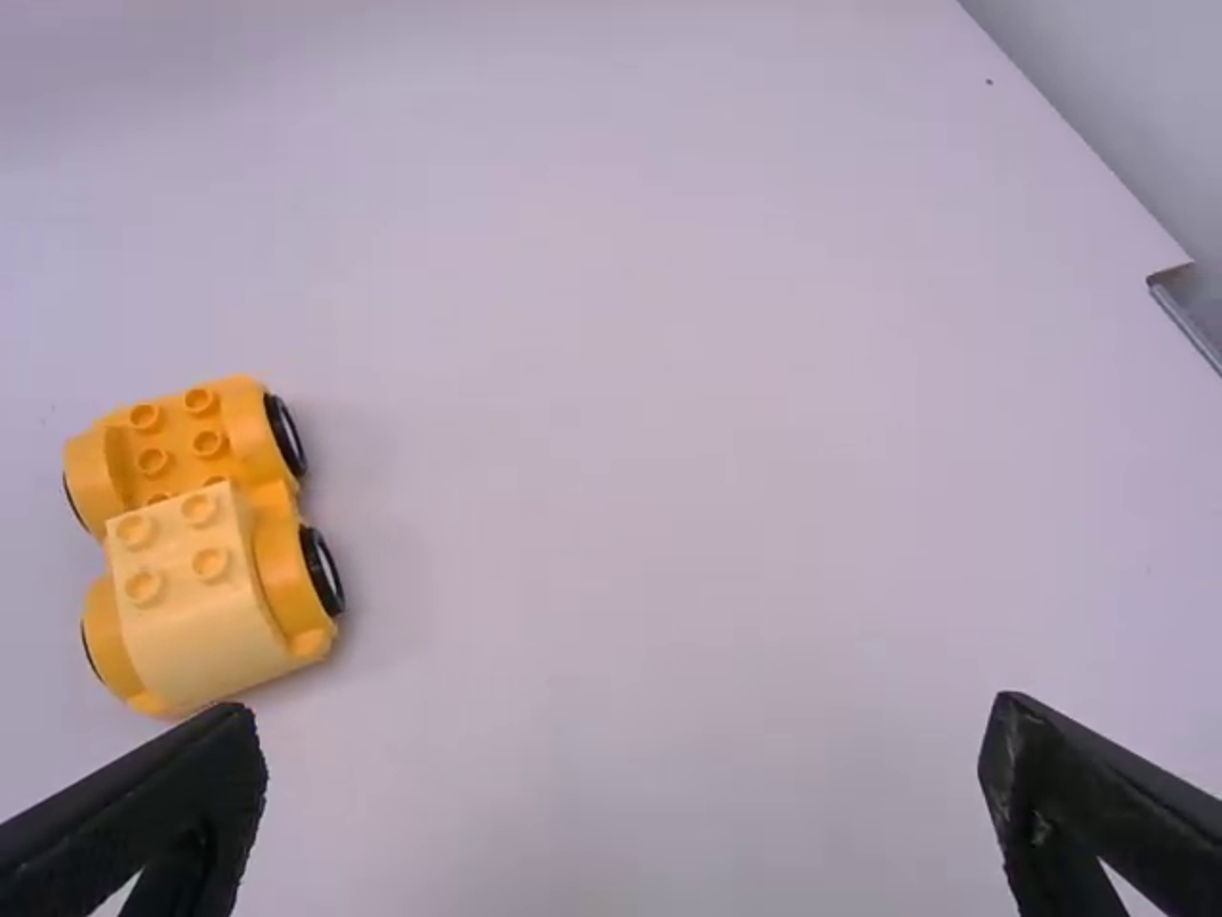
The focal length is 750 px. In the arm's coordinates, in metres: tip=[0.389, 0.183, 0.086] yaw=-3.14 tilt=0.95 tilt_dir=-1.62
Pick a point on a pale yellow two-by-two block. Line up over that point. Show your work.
Pale yellow two-by-two block: at (201, 635)
Where the gripper would land: (587, 812)
Gap right in the picture ≈ -0.099 m
Gap up in the picture ≈ 0.037 m
Picture right, in the arm's axes = (cos(yaw), sin(yaw)) = (cos(-3.14), sin(-3.14)) = (-1.000, -0.002)
Picture up, in the arm's axes = (-sin(yaw), cos(yaw)) = (0.002, -1.000)
Move = gap right × picture right + gap up × picture up = -0.099 × (-1.000, -0.002) + 0.037 × (0.002, -1.000) = (0.099, -0.037) m
New position = tip + move = (0.389, 0.183) + (0.099, -0.037) = (0.488, 0.146) m
Length of the move = √(0.099² + (-0.037)²) = 0.106 m
Lined up to begin with (within 0.02 m)? 0.106 ≥ 0.02, so no
